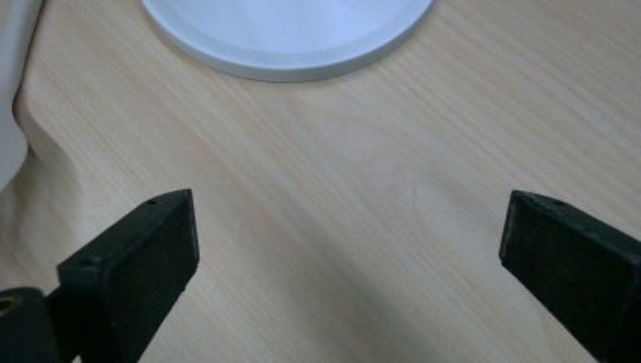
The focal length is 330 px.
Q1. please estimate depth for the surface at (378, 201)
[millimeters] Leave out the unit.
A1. 175

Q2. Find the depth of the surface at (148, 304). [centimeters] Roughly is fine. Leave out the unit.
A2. 7

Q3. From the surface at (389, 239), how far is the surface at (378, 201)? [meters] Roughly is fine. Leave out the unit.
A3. 0.02

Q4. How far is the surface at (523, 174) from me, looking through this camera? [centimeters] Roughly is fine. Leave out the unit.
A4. 18

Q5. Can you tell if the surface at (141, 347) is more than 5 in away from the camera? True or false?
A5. false

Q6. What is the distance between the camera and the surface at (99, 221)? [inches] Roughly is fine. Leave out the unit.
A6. 7

